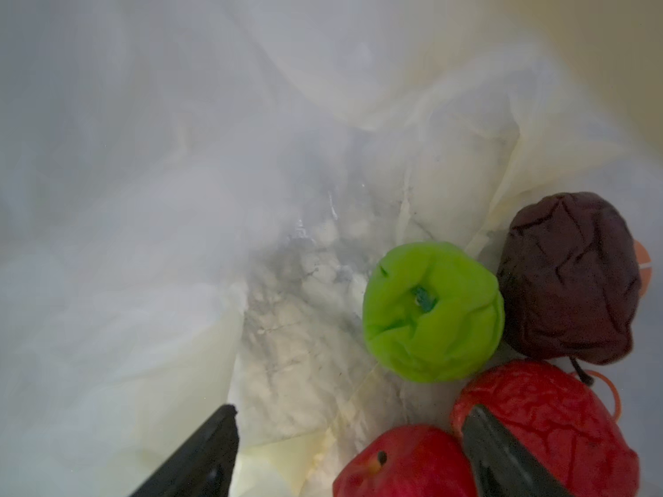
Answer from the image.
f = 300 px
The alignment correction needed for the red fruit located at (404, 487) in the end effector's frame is 0.022 m to the right and 0.050 m down.
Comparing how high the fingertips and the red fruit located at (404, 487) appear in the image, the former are higher.
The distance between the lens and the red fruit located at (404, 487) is 0.126 m.
